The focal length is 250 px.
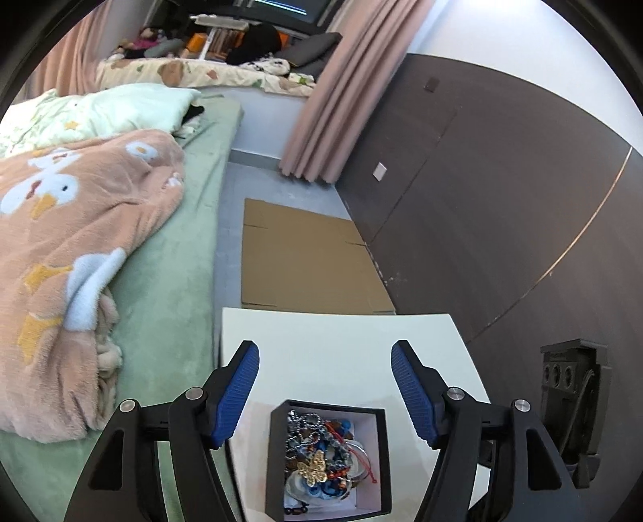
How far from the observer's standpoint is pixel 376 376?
0.32 meters

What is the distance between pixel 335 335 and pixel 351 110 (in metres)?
1.48

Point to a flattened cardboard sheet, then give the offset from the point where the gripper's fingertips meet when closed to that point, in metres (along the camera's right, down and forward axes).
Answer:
(305, 261), offset (-0.079, -0.114, 0.970)

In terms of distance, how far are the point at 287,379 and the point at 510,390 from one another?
0.74 meters

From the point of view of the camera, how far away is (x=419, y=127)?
1018mm

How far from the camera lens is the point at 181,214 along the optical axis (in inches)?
14.64

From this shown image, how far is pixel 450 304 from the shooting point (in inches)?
33.42

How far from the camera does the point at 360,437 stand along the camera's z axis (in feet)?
0.74

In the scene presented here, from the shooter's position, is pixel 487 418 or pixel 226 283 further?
pixel 226 283

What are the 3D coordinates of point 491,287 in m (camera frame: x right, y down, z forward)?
(0.565, 0.029, 0.696)

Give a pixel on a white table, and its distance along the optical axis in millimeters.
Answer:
[341, 345], 330 millimeters

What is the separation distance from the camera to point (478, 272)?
2.458ft

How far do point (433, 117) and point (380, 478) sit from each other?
4.341 feet

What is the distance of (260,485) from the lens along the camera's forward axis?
0.17 m

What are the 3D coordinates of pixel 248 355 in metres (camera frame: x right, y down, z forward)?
(-0.032, 0.033, 0.101)

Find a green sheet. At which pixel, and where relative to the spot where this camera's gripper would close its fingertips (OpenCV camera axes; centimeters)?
(173,281), offset (-19.8, -3.2, 15.4)

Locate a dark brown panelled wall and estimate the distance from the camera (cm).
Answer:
(502, 200), 66.1 cm

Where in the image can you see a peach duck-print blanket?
(72, 249)

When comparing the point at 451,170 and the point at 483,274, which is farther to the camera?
the point at 451,170

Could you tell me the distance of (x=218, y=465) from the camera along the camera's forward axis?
0.570 ft

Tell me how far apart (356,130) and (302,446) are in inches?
64.11

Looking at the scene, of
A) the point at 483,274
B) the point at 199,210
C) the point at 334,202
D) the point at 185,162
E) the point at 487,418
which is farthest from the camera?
the point at 334,202
